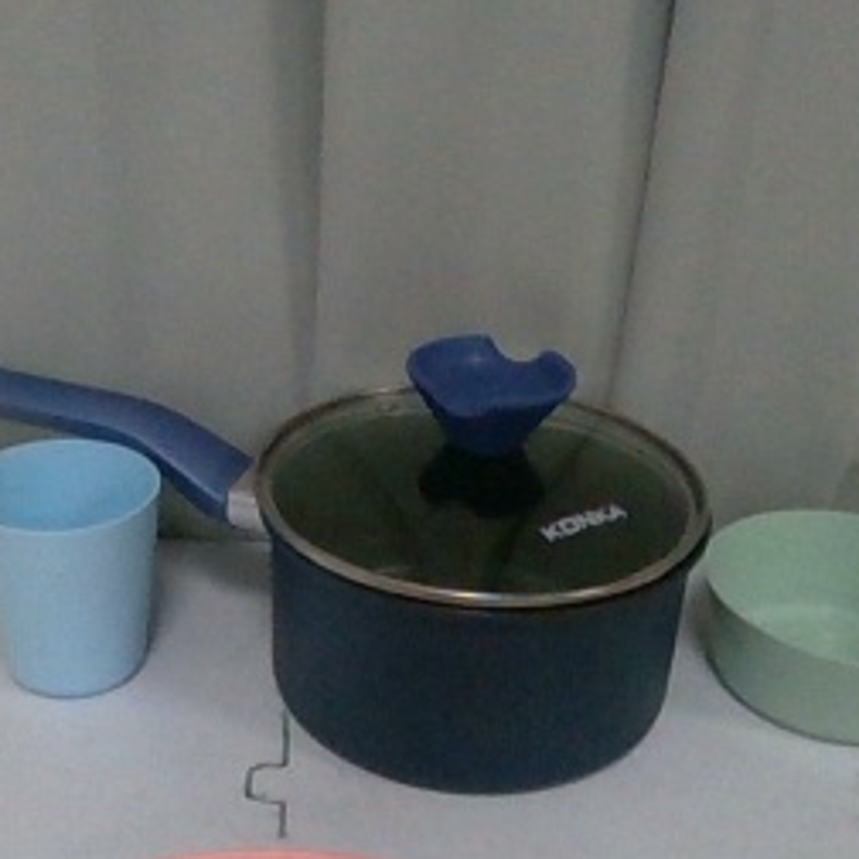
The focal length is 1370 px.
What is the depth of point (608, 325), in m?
0.571
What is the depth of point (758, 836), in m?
0.490
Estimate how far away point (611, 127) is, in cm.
51.8
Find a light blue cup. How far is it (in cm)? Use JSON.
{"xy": [49, 547], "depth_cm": 50.2}
